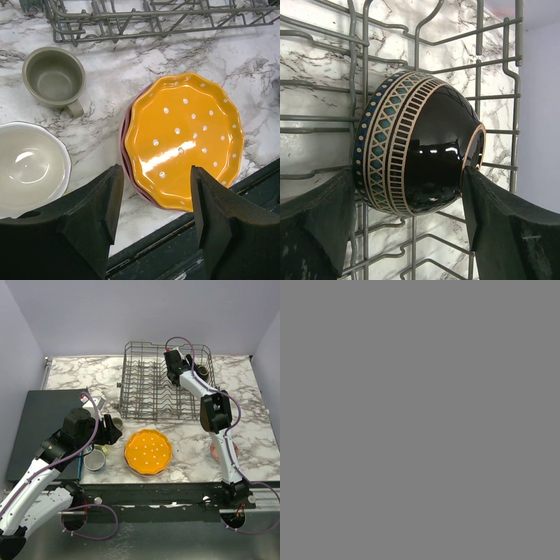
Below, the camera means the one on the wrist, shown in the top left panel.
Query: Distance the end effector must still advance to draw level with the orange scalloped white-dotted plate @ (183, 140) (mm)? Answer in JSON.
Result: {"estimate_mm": 137}
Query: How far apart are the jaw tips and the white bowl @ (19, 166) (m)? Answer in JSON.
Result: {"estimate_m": 0.222}
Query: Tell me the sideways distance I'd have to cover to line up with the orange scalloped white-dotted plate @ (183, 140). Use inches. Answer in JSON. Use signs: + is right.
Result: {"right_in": 1.2}
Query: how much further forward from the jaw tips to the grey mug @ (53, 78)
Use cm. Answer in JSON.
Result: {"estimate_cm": 17.5}
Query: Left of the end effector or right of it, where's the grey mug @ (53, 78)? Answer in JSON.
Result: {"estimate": "left"}
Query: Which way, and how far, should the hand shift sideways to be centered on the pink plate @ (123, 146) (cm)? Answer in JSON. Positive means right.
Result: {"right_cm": -4.8}
